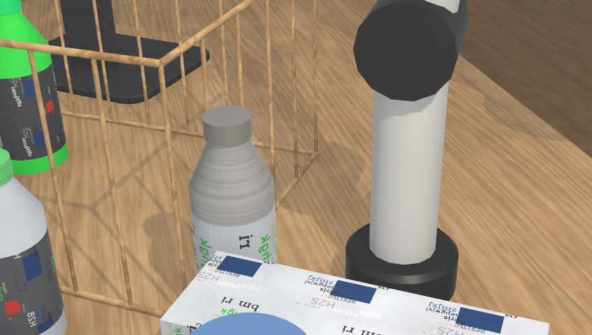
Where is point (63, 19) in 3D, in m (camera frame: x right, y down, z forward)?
(-0.273, -0.174, 0.927)

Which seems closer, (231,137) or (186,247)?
(231,137)

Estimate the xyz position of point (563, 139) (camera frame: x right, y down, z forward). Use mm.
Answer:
(264, -28, 778)

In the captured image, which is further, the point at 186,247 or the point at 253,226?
the point at 186,247

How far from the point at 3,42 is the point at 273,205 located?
0.194 metres

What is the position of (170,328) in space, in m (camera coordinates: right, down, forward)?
(-0.069, 0.089, 0.436)

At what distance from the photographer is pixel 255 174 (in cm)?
48.2

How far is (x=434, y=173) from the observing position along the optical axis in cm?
51.5

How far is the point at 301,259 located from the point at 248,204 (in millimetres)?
144

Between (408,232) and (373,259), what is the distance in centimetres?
3.5

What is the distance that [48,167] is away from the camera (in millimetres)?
742

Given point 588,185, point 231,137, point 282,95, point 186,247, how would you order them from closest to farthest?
point 231,137
point 186,247
point 588,185
point 282,95

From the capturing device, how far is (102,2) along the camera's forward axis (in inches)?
35.48

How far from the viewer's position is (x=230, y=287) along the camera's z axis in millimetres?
458

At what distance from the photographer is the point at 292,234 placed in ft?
2.098

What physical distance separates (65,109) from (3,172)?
40.3cm

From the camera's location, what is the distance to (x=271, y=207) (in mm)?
497

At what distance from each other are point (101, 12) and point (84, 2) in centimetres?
2.2

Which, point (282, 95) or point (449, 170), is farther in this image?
point (282, 95)

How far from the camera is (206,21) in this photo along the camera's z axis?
3.669ft

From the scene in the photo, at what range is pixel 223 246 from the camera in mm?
491

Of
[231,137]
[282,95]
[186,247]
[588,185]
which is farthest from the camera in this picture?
[282,95]

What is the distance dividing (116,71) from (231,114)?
492 mm
